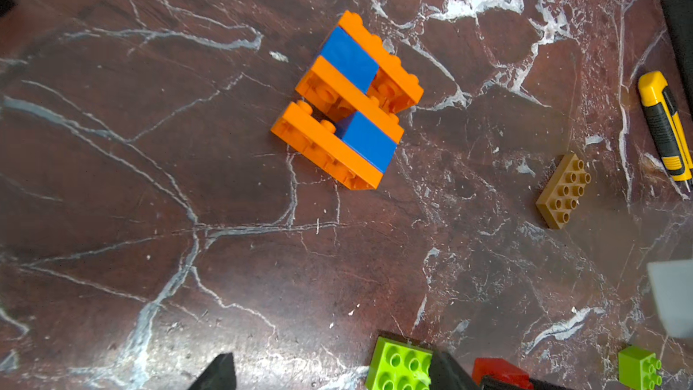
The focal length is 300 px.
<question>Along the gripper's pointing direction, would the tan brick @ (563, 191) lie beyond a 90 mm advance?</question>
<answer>yes</answer>
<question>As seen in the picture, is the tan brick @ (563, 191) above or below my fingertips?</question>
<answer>above</answer>
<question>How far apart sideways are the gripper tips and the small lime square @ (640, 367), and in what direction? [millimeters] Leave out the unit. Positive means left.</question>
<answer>-325</answer>
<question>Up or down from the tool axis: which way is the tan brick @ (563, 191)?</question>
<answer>down</answer>
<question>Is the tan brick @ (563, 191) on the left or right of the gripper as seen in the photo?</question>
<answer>right</answer>
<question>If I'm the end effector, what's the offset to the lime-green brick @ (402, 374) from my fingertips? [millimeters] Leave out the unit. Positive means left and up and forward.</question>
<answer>(-49, -103, 66)</answer>
